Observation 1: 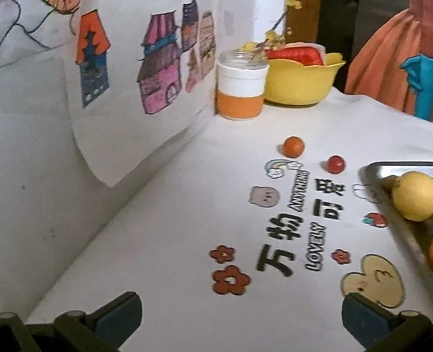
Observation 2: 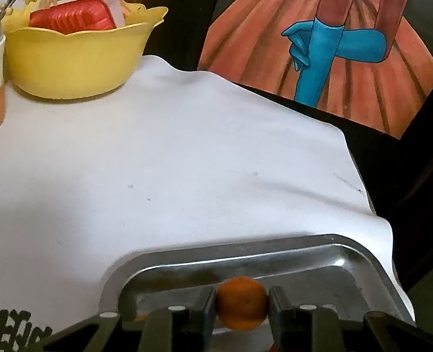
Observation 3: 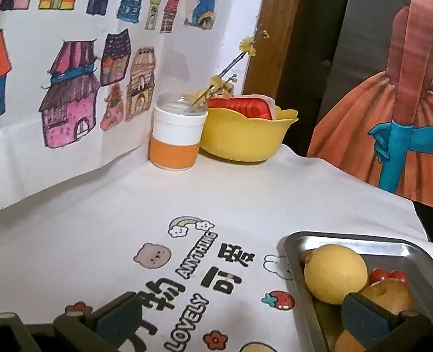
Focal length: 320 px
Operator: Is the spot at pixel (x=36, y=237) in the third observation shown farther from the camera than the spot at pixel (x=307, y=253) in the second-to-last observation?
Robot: yes
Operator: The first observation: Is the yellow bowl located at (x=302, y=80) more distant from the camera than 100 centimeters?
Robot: no
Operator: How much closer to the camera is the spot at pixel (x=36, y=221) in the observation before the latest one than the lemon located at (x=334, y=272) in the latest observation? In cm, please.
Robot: 4.2 centimeters
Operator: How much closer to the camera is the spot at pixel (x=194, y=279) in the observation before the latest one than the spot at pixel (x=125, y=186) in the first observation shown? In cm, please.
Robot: 13.1 centimeters
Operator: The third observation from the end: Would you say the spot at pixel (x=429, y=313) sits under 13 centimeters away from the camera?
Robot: no
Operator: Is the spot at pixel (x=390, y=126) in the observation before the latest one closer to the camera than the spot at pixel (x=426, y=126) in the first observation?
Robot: no
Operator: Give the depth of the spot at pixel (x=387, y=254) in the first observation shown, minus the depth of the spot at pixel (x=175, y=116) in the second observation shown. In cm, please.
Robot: -10.0 centimeters
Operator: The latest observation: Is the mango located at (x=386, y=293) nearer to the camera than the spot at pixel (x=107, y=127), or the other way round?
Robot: the mango located at (x=386, y=293)
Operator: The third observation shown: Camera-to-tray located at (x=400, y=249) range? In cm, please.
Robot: 35.3 centimeters
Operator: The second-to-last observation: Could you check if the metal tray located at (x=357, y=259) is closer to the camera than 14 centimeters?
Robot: no
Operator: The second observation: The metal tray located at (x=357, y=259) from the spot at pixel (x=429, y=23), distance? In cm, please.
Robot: 71.3 centimeters
